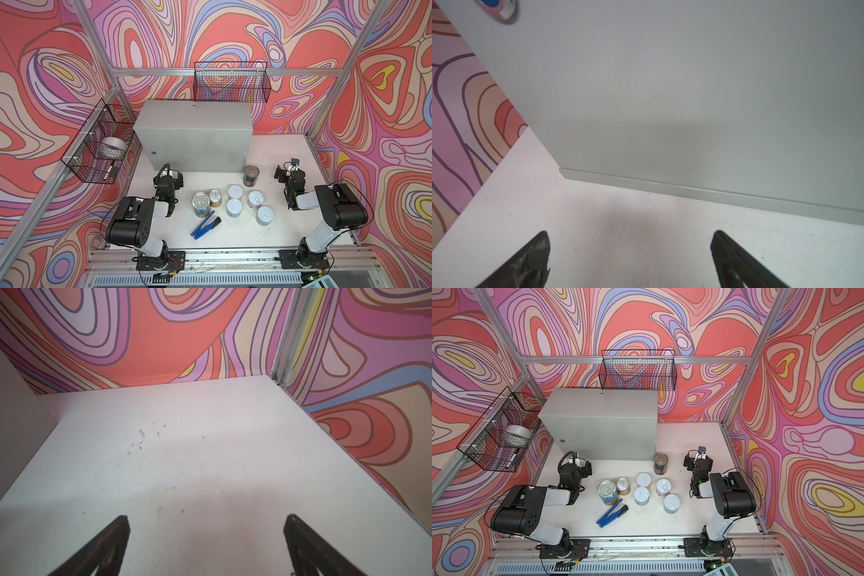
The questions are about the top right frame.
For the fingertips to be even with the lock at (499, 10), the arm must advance 4.6 centimetres.
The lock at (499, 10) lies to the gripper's left.
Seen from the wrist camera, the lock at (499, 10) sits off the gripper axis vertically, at 10.8 centimetres up.
